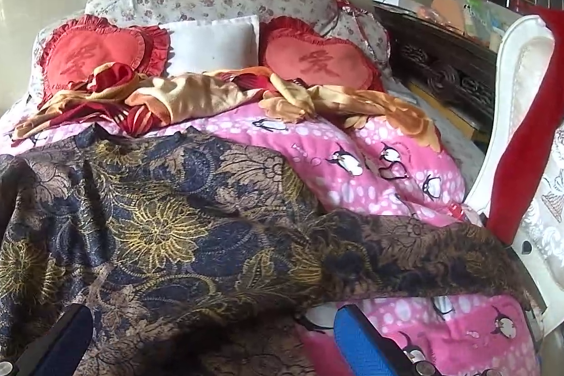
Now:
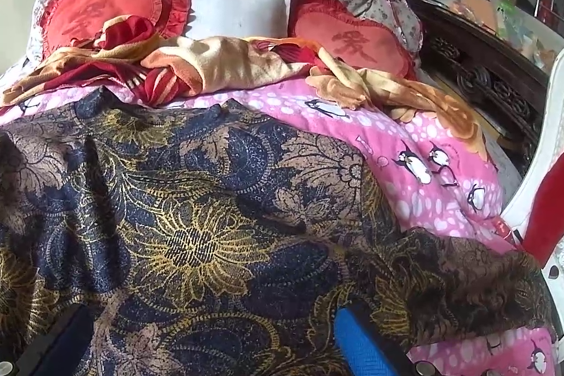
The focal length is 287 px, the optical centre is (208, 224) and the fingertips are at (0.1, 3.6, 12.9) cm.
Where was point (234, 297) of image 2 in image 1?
[186, 263]
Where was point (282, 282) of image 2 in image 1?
[218, 250]
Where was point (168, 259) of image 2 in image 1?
[140, 241]
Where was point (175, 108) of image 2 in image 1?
[150, 136]
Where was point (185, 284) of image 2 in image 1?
[152, 256]
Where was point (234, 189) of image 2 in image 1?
[187, 191]
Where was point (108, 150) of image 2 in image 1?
[100, 170]
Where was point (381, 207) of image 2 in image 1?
[302, 195]
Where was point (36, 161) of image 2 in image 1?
[48, 179]
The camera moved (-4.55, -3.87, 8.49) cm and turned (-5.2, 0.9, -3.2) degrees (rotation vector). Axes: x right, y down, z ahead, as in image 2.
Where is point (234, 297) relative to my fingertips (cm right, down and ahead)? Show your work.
Match in image 1: (186, 263)
Lens distortion: small
With the camera's turn undone = (186, 263) rotated by (5.2, -0.9, 3.2) degrees = (180, 235)
Shift in y = 235 - 297 = -62 px
Pixels from centre = 235 - 224 = 11 px
Depth = (focal length × move down - pixels from centre × move ahead) / shift = (287 × (-3.87) - 11 × 8.49) / (-62) = (-1110.69 - 93.39) / (-62) = -1204.08 / (-62) = 19.4 cm
Right of the camera = (x - centre x) × depth / focal length = (234 - 208) × 19.4 / 287 = 1.8 cm
Down from the camera = (y - centre y) × depth / focal length = (297 - 224) × 19.4 / 287 = 4.9 cm
From the fingertips = (right, down, depth) - fingertips = (1.8, 4.9, 19.4) - (0.1, 3.6, 12.9) = (1.7, 1.3, 6.5) cm
Would closing now pinch that exact spot? no
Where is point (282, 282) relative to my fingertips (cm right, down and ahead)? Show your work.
Match in image 1: (218, 250)
Lens distortion: small
With the camera's turn undone = (218, 250) rotated by (5.2, -0.9, 3.2) degrees = (213, 224)
Shift in x = 213 - 282 = -69 px
Pixels from centre = 213 - 208 = 5 px
Depth = (focal length × move right - pixels from centre × move ahead) / shift = (287 × (-4.55) - 5 × 8.49) / (-69) = (-1305.85 - 42.45) / (-69) = -1348.3 / (-69) = 19.5 cm
Right of the camera ≈ 5.3 cm
Down from the camera ≈ 4.1 cm
From the fingertips = (right, down, depth) - fingertips = (5.3, 4.1, 19.5) - (0.1, 3.6, 12.9) = (5.2, 0.5, 6.6) cm
Would closing now pinch that exact spot? no
